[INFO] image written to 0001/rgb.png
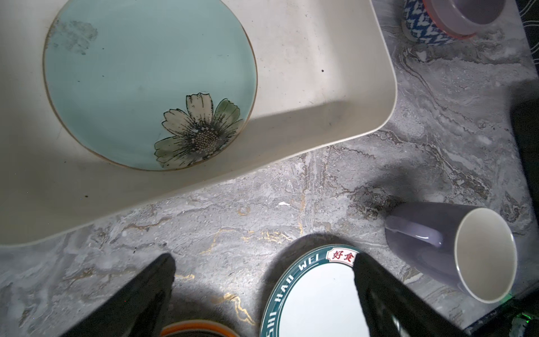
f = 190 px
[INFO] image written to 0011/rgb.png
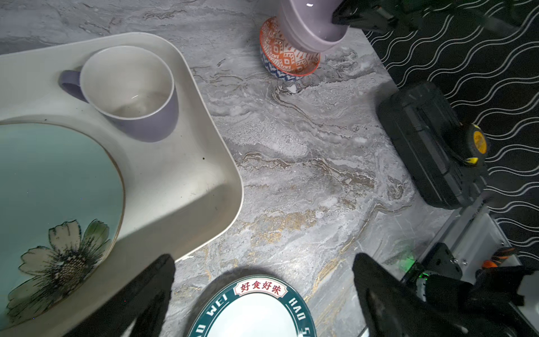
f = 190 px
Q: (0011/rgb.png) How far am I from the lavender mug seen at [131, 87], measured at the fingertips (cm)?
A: 28.8 cm
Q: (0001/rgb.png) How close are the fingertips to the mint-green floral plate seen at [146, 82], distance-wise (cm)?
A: 21.4 cm
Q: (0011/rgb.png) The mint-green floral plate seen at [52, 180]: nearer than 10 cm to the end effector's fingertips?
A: no
